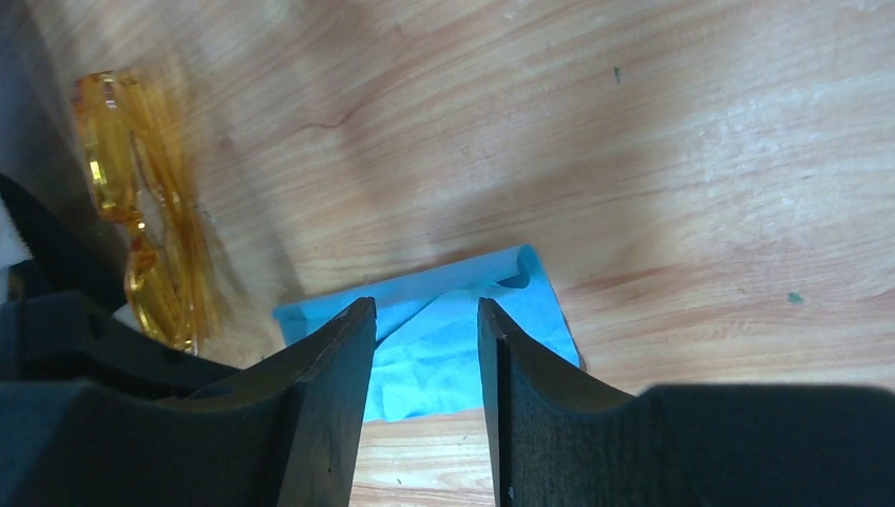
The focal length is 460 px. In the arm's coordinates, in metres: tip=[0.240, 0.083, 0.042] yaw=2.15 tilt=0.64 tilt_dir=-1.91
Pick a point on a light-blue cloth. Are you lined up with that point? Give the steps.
Light-blue cloth: at (423, 377)
Going straight down, the gripper lands at: (455, 280)
Gap right in the image: about -0.016 m
Gap up in the image: about -0.053 m
Image right, in the arm's axes = (cos(yaw), sin(yaw)) = (cos(2.15), sin(2.15)) = (-0.547, 0.837)
Image up, in the arm's axes = (-sin(yaw), cos(yaw)) = (-0.837, -0.547)
Move = gap right * image right + gap up * image up = -0.016 * (-0.547, 0.837) + (-0.053) * (-0.837, -0.547) = (0.053, 0.016) m
Target = tip + move = (0.240, 0.083) + (0.053, 0.016) = (0.293, 0.099) m
Length of the move = sqrt(0.053^2 + 0.016^2) = 0.055 m
Lined up (within 0.02 m)? 0.055 >= 0.02, so no
